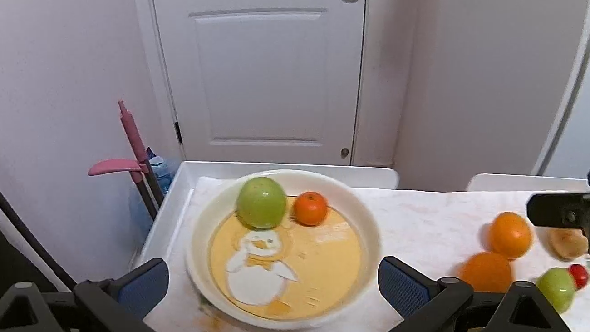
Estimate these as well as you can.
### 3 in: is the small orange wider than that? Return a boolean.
False

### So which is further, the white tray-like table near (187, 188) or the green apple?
The white tray-like table

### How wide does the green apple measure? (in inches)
2.1 in

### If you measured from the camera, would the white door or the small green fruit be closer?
The small green fruit

